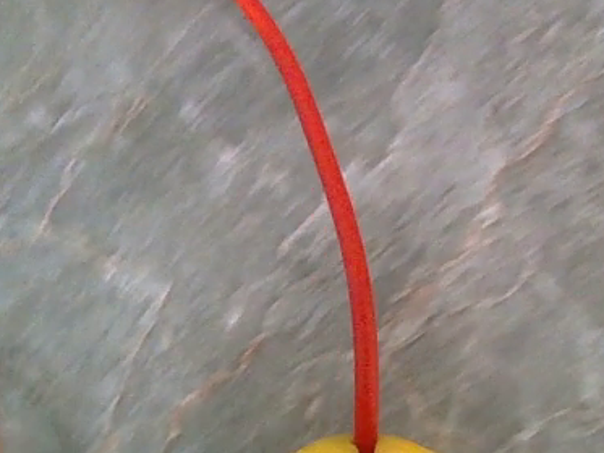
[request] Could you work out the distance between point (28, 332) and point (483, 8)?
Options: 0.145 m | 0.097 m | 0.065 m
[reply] 0.097 m
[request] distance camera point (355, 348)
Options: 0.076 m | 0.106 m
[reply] 0.106 m
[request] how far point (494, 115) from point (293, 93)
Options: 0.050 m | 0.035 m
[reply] 0.035 m
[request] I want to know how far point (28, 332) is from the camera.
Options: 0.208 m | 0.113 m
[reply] 0.113 m
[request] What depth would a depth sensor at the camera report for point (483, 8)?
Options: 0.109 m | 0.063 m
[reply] 0.109 m
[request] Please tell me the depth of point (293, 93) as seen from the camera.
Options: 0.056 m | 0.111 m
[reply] 0.111 m
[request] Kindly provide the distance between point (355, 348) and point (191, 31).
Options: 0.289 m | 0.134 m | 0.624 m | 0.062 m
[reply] 0.062 m
